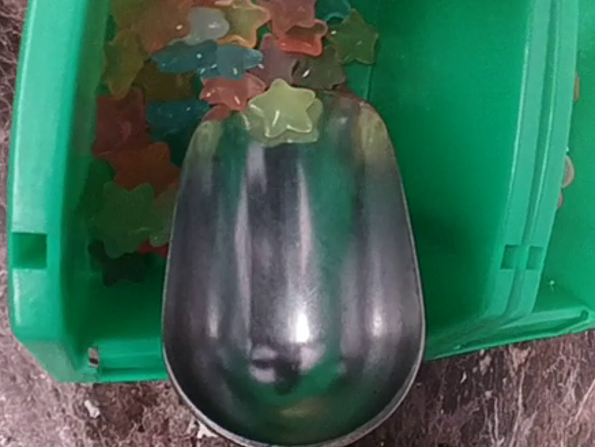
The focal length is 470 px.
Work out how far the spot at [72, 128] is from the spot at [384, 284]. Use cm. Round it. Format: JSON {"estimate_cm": 7}
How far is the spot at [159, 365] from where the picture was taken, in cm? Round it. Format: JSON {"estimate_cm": 12}
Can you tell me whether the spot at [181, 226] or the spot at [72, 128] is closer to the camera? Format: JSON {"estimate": "spot at [72, 128]"}
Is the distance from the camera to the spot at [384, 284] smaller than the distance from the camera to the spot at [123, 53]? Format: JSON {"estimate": true}
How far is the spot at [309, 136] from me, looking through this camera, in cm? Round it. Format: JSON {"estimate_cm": 10}
